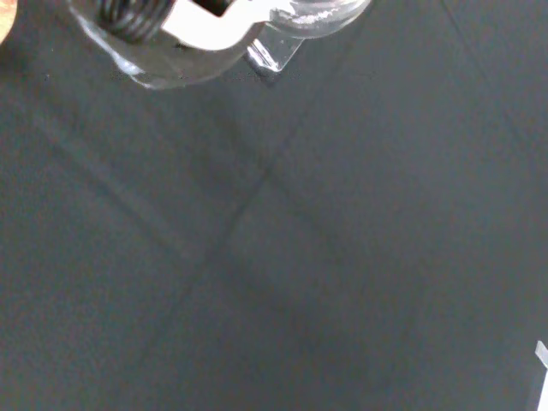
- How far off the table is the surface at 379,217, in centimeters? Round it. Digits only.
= 0
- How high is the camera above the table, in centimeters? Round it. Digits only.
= 31
